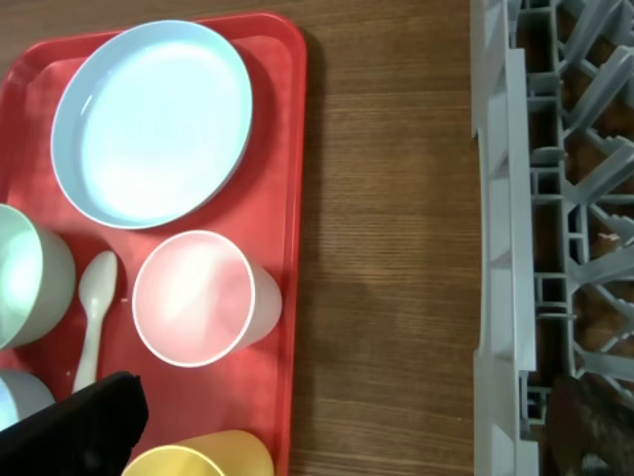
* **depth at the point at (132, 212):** 36.7 cm
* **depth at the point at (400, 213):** 31.3 cm
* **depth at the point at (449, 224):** 30.2 cm
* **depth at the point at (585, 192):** 25.2 cm
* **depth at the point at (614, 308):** 26.1 cm
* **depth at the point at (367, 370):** 29.7 cm
